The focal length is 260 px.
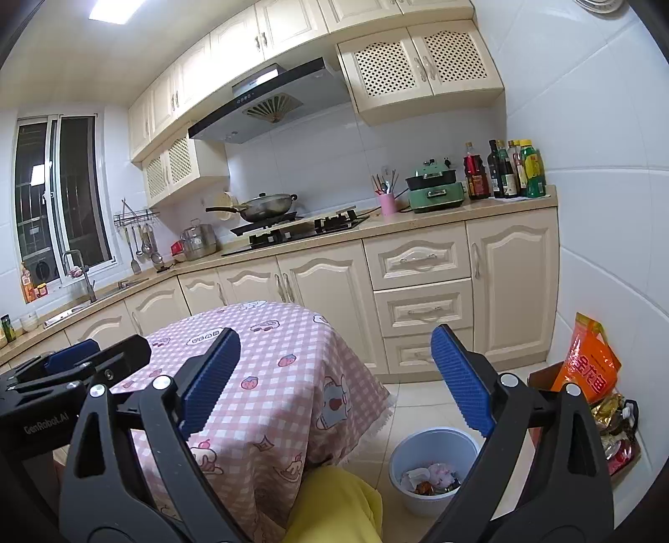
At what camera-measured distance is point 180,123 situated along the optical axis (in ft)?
4.597

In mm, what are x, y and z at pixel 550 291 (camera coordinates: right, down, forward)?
(895, 141, 799)

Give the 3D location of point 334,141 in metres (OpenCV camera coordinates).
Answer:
(-0.009, -0.713, 1.482)

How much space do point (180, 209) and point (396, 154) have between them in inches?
74.63

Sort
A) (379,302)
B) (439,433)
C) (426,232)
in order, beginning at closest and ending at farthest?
(439,433) < (426,232) < (379,302)

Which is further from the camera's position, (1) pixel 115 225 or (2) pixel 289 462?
(1) pixel 115 225

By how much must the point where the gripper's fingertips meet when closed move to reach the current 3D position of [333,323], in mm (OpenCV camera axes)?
(-13, 261, 1021)

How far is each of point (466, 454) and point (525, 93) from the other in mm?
1306

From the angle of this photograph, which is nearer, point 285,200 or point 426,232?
point 426,232

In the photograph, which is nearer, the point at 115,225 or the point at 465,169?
the point at 465,169

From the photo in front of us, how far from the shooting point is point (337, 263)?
1.063 m

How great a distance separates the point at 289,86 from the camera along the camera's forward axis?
1.035 metres

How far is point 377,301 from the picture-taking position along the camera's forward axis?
1054mm

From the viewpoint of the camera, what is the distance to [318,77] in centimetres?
100.5

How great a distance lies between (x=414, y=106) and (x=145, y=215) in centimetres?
214.0

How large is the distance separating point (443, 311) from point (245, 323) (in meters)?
0.779

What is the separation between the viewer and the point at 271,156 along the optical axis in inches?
64.54

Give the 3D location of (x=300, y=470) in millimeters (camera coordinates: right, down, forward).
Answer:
(-48, 288, 257)

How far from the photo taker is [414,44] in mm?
904

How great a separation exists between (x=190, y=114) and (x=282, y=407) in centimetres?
183.0

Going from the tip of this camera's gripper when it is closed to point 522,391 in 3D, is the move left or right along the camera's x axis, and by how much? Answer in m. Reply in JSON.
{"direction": "right", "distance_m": 0.062}

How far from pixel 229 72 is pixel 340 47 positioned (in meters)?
0.657

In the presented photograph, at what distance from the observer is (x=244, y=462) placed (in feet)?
0.664

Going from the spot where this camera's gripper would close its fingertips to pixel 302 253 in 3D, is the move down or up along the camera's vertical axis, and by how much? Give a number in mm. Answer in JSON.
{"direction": "up", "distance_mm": 55}

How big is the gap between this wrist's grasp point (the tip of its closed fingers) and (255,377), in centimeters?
26.4

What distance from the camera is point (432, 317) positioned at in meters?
0.997

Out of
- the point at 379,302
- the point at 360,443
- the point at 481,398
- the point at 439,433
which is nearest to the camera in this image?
the point at 481,398
